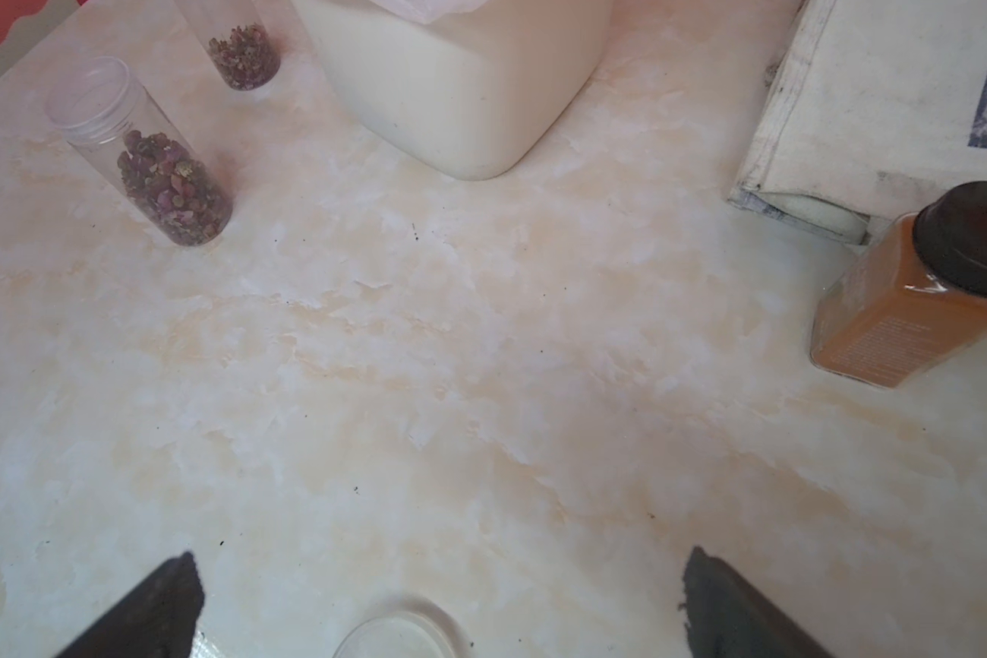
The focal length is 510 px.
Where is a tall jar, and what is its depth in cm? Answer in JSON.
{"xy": [102, 110], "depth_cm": 29.8}
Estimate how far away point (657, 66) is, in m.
0.40
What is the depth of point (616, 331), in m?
0.31
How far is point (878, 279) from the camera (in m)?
0.23
